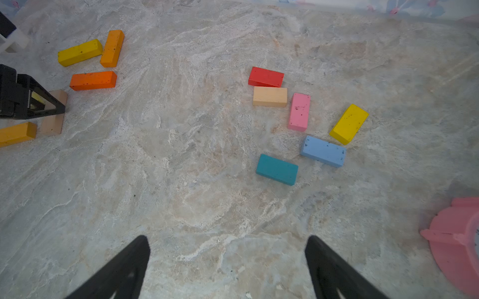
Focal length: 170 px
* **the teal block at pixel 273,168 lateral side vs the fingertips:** right
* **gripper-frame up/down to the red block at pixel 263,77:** 6 centimeters up
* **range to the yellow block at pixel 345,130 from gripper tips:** 27 centimeters
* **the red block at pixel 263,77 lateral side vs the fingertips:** right
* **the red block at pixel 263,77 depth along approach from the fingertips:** 28 centimeters
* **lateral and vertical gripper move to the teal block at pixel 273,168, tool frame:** 7 centimeters right, 5 centimeters down
